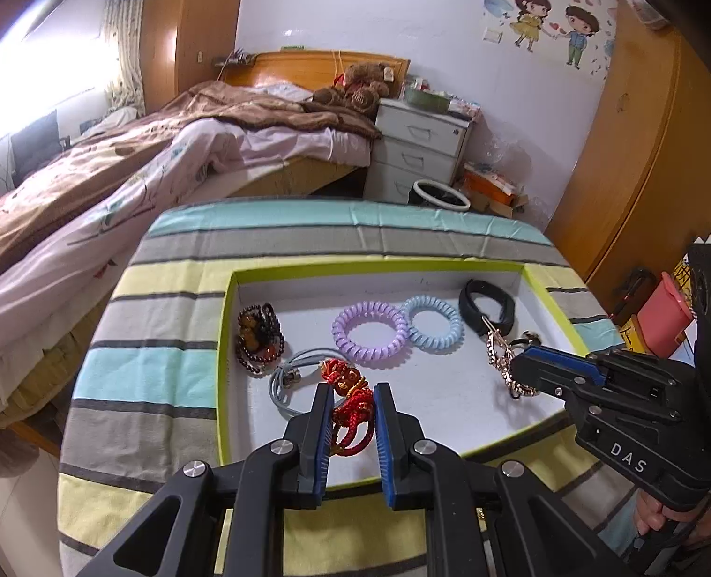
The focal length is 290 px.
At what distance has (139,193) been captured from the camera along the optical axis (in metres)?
0.413

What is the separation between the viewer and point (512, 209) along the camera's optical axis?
1311 mm

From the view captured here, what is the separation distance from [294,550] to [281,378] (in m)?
0.102

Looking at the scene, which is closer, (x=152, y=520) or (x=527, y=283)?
(x=152, y=520)

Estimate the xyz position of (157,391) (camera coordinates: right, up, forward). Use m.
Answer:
(-0.128, -0.063, 0.145)

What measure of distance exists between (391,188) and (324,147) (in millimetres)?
475

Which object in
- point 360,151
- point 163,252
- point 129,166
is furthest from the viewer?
point 360,151

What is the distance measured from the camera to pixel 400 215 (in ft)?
1.167

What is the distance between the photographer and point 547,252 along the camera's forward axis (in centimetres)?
37.7

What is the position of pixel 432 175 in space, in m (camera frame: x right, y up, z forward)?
(0.343, 0.511, 1.193)

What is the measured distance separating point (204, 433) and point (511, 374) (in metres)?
0.191

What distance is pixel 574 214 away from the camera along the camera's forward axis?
1031 mm

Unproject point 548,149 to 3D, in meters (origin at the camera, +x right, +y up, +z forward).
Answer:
(1.047, 0.799, 1.190)

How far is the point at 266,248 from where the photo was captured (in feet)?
0.893

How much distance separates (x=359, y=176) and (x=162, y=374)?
138.7 cm

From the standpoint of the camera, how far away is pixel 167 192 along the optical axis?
0.477m

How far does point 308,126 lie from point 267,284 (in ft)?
3.104

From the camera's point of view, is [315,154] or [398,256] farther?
[315,154]

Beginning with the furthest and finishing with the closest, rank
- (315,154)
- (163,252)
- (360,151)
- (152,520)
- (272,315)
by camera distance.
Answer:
(360,151), (315,154), (163,252), (272,315), (152,520)

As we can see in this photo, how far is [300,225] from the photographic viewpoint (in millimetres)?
307

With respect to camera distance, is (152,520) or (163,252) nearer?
(152,520)

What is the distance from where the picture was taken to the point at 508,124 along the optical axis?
1222 mm

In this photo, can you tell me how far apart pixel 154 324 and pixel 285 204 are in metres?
0.209
